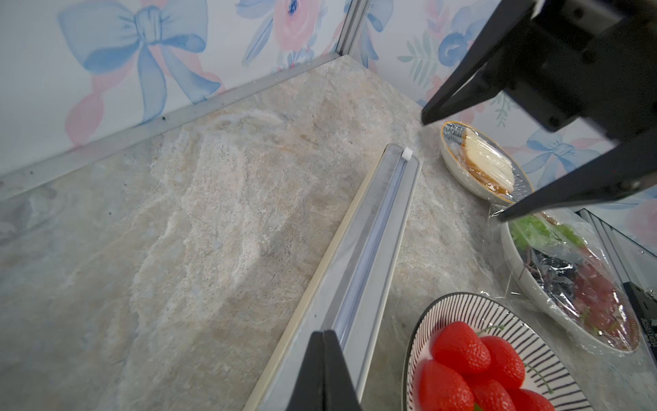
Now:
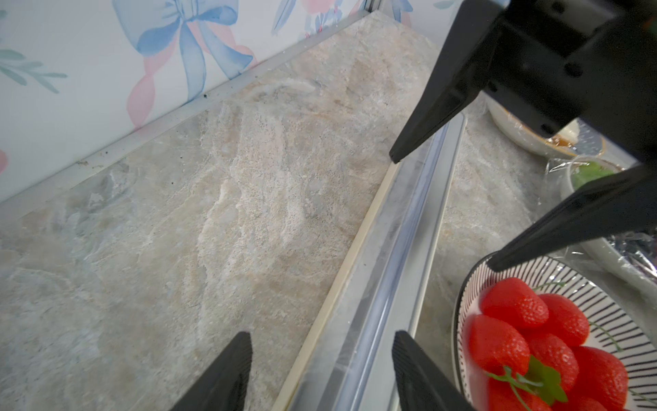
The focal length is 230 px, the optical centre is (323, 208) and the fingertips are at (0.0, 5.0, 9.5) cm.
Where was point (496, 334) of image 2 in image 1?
[444, 384]
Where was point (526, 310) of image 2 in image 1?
[471, 356]
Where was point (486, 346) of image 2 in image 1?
[434, 397]
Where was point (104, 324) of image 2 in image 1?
out of view
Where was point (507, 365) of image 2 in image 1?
out of view
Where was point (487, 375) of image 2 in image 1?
out of view
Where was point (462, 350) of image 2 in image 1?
[412, 401]
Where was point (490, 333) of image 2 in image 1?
[438, 383]
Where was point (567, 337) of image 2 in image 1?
[506, 382]
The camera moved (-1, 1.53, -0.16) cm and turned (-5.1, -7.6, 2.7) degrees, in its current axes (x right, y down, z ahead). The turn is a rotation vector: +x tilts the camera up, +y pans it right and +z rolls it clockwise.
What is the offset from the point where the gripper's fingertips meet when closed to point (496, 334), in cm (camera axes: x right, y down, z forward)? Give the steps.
Match in image 1: (444, 384)
Lens distortion: small, but non-square pixels can throw off triangulation
Estimated depth ≈ 17.0 cm
Right of the camera ≈ 12.8 cm
Down from the camera ≈ 8.7 cm
From the fingertips = (right, down, depth) - fingertips = (12.8, 8.7, 17.0) - (0.0, 5.0, 9.5) = (12.8, 3.7, 7.5) cm
Would the fingertips close on that exact spot? no
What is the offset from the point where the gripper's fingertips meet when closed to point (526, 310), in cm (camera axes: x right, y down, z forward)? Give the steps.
Match in image 1: (471, 356)
Lens distortion: small, but non-square pixels can throw off triangulation
Estimated depth ≈ 18.4 cm
Right of the camera ≈ 16.3 cm
Down from the camera ≈ 7.6 cm
From the fingertips = (right, down, depth) - fingertips = (16.3, 7.6, 18.4) - (0.0, 5.0, 9.5) = (16.3, 2.6, 8.9) cm
Would the fingertips close on that exact spot? no
